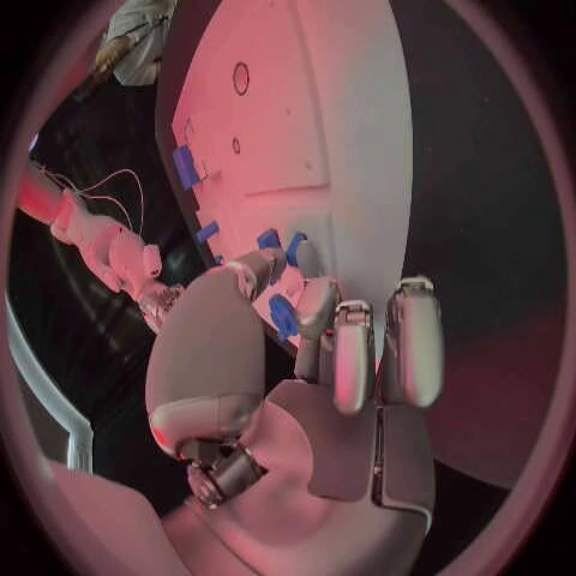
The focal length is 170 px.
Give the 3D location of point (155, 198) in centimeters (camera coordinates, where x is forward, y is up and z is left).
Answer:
(45.2, 27.3, 52.0)

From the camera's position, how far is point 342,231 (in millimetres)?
108

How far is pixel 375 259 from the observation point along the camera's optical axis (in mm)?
101

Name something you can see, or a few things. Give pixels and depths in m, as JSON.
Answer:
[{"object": "board", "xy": [300, 120], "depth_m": 0.078}]

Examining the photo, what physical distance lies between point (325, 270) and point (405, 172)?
0.084 meters

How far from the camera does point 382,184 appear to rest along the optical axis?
7.4 centimetres

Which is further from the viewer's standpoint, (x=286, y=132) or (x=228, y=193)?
(x=228, y=193)

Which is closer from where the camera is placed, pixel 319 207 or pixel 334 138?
pixel 334 138

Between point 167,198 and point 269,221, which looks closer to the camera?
point 269,221

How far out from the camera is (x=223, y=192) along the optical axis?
20.0cm

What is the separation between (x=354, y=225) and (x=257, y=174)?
90 millimetres

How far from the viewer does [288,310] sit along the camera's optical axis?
0.218m

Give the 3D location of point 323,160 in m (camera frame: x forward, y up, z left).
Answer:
(0.086, 0.063, -0.020)

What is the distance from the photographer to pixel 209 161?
0.536 ft

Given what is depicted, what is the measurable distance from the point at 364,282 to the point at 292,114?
0.351ft

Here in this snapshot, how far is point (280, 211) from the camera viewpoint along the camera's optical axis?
136mm

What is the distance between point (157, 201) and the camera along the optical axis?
463 millimetres

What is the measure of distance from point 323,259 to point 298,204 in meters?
0.041
